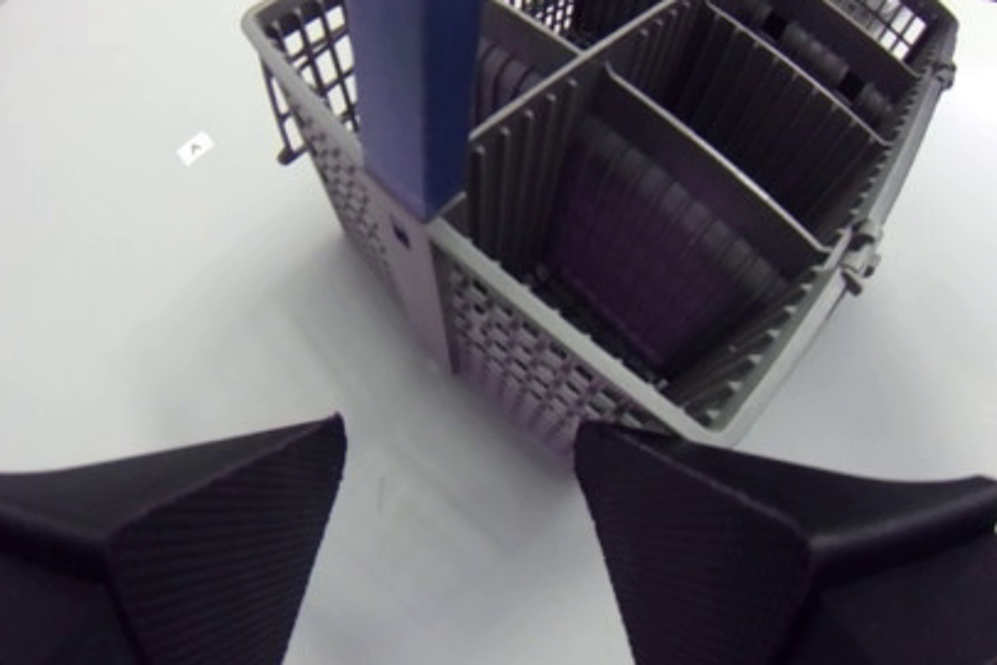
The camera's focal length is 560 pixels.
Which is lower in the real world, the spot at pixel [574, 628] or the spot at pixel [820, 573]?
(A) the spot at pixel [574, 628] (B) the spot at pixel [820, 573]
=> (A) the spot at pixel [574, 628]
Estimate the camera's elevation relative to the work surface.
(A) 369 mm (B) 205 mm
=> (B) 205 mm
